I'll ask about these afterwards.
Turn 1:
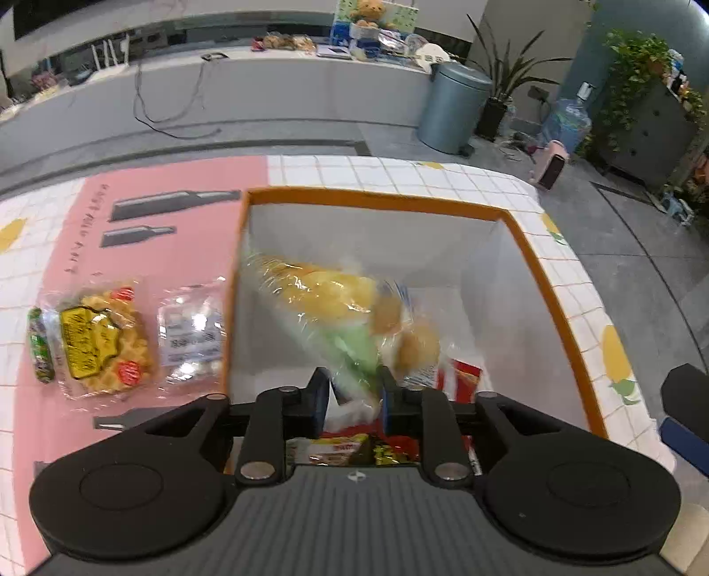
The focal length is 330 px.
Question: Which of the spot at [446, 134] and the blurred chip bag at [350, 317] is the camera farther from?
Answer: spot at [446, 134]

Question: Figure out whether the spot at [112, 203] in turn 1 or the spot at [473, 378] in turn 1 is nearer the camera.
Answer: spot at [473, 378] in turn 1

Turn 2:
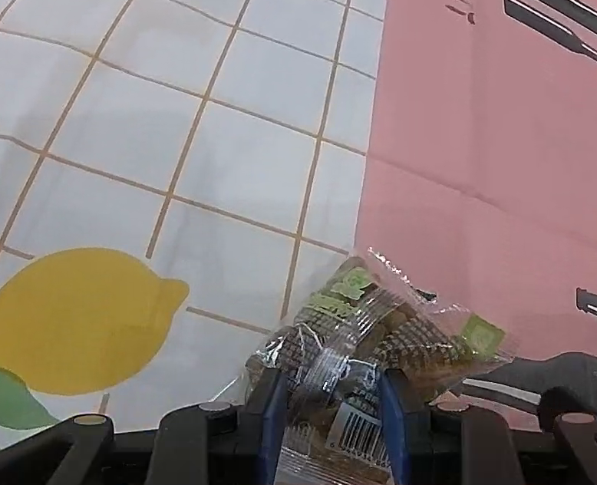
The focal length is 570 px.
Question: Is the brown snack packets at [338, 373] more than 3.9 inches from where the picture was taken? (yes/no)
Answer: yes

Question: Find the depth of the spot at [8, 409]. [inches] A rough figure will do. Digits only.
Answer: 6

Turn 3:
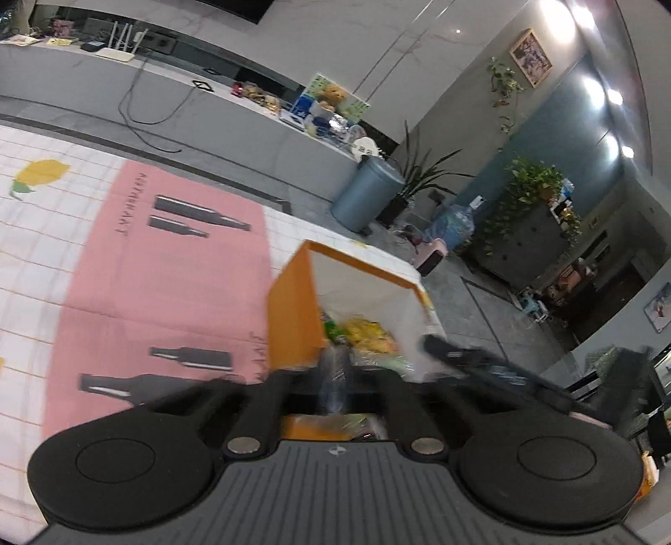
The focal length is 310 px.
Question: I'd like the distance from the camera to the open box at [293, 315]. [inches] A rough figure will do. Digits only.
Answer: 13

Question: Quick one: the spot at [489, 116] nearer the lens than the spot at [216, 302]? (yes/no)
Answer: no

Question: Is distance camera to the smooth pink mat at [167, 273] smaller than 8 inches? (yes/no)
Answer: no

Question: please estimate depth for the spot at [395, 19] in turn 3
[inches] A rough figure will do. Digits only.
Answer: 48

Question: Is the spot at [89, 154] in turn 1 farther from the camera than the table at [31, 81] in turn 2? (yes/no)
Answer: yes

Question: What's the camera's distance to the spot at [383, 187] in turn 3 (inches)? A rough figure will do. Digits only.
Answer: 60

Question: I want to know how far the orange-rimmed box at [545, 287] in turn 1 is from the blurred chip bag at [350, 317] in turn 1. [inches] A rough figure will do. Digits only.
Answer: 6

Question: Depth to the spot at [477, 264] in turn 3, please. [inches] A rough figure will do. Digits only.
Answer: 108

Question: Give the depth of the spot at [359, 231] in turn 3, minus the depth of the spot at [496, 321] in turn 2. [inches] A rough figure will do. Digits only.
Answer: 60

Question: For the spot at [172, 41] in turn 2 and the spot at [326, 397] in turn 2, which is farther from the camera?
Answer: spot at [172, 41] in turn 2

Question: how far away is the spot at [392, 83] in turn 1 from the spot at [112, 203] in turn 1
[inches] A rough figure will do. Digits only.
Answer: 50

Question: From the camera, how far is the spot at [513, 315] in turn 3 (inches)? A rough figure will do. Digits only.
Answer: 106

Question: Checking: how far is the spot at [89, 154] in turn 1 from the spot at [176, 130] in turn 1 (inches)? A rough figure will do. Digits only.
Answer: 17

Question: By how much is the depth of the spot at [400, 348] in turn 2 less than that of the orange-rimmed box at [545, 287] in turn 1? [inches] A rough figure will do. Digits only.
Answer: 2

